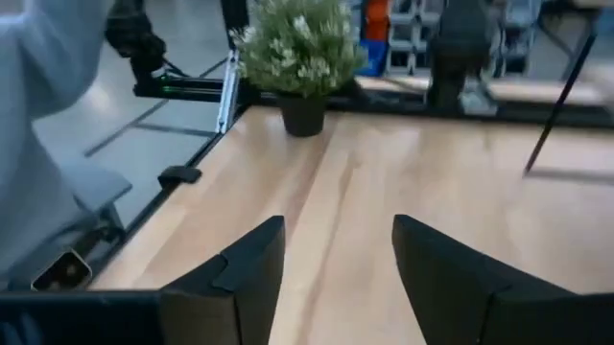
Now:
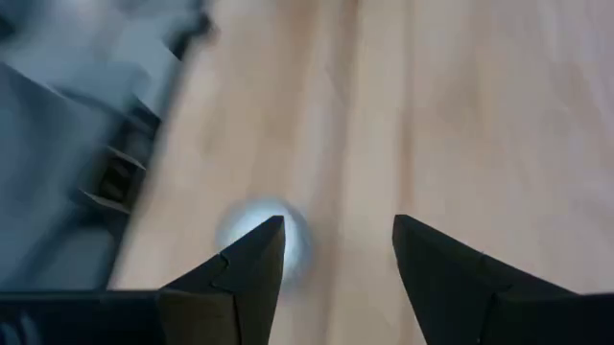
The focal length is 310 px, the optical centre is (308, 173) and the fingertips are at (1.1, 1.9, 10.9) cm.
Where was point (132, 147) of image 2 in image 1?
[91, 253]
